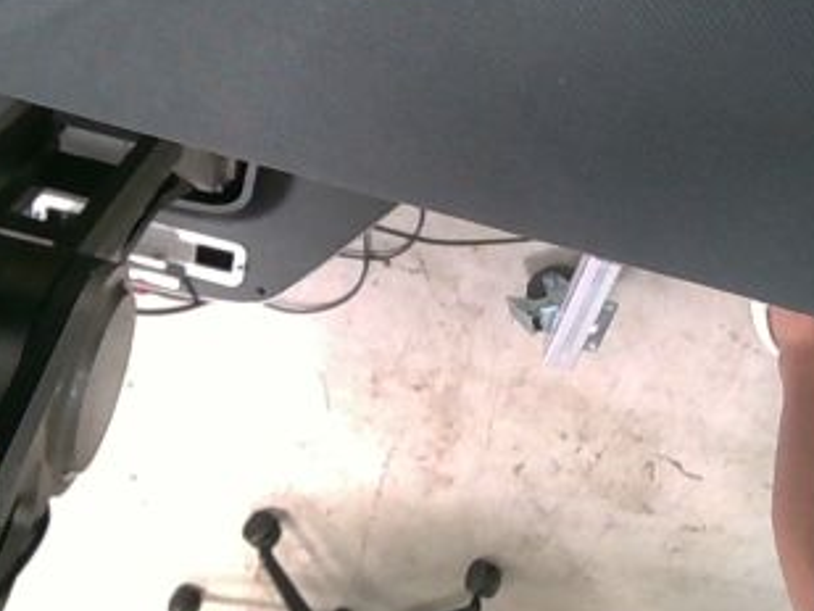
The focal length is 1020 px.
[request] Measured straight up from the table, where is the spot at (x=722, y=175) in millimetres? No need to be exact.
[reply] It's 0 mm up.
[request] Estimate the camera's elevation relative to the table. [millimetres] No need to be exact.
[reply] It's 165 mm up.
